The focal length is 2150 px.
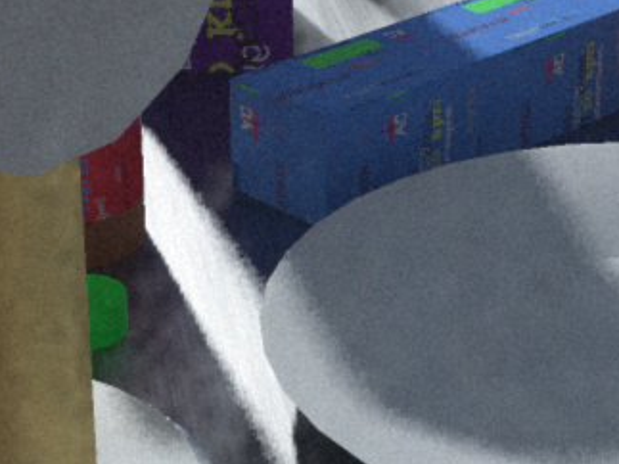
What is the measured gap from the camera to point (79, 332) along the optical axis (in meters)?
0.45

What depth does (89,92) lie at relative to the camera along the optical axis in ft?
1.32

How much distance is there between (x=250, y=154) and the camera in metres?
0.69

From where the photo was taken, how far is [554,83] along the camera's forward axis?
2.389 ft

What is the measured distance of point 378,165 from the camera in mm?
679

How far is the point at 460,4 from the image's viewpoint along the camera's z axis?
745 millimetres

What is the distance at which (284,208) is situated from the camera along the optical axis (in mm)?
685

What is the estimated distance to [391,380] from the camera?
57.0 centimetres

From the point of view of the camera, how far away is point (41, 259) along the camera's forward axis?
1.408ft
